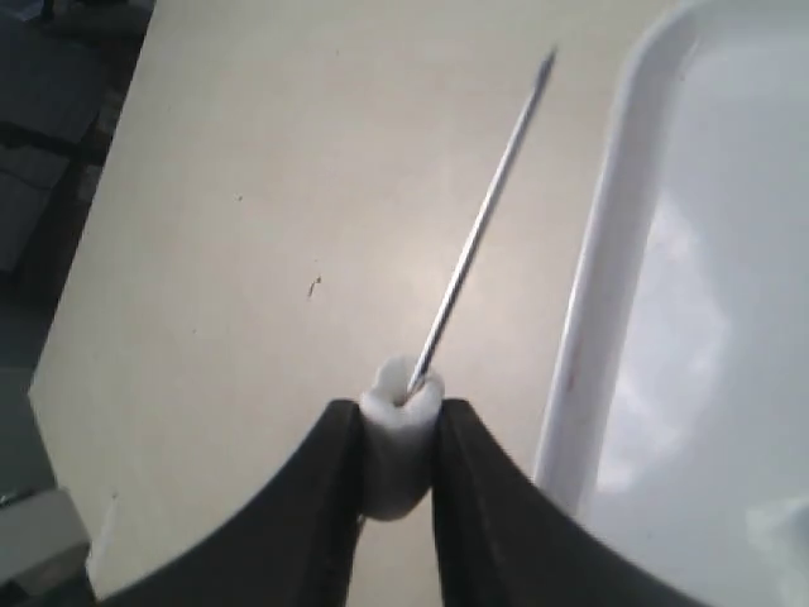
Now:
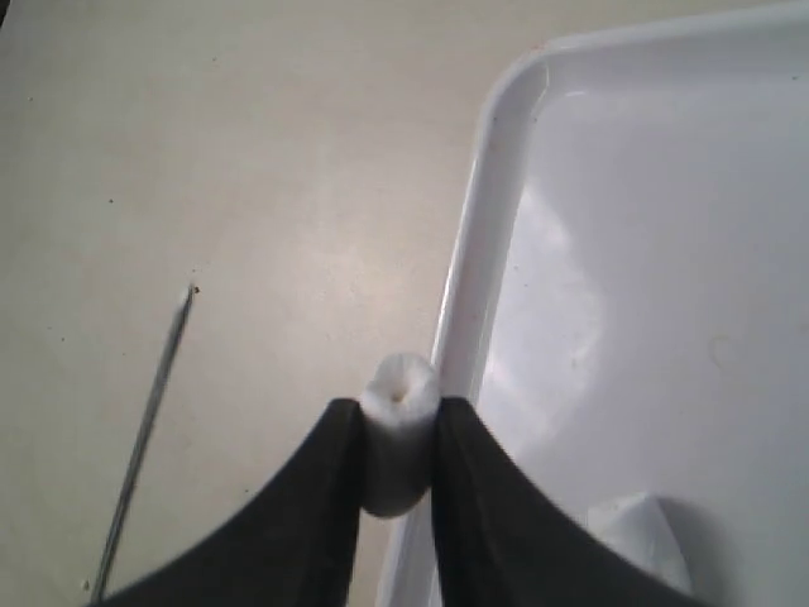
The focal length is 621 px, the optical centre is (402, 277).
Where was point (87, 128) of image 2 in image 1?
[216, 133]
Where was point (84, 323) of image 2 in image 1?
[214, 315]
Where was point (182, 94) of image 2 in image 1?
[304, 92]
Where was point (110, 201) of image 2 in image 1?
[237, 200]
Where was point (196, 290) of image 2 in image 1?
[318, 280]
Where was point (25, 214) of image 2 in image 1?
[162, 217]
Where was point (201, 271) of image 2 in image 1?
[322, 261]
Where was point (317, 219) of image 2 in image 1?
[439, 203]
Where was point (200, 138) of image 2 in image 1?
[321, 133]
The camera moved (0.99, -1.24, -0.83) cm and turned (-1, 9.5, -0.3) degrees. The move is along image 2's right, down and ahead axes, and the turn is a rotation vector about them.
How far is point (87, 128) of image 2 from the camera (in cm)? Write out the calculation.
In image 1: (216, 133)
Lens distortion: small
With the camera's turn undone = (216, 133) rotated by (1, -9.5, 0.3) degrees = (97, 110)
Disparity in y = 110 − 128 = -18 px
Pixels from centre = 110 − 277 = -167 px
Depth = (focal length × move down − pixels from centre × move ahead) / disparity = (621 × (-1.24) − (-167) × (-0.83)) / (-18) = (-770.04 − 138.61) / (-18) = -908.65 / (-18) = 50.5 cm
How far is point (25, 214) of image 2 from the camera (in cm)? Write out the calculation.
In image 1: (162, 217)
Lens distortion: small
With the camera's turn undone = (162, 217) rotated by (1, -9.5, 0.3) degrees = (34, 199)
Disparity in y = 199 − 214 = -15 px
Pixels from centre = 199 − 277 = -78 px
Depth = (focal length × move down − pixels from centre × move ahead) / disparity = (621 × (-1.24) − (-78) × (-0.83)) / (-15) = (-770.04 − 64.74) / (-15) = -834.78 / (-15) = 55.7 cm
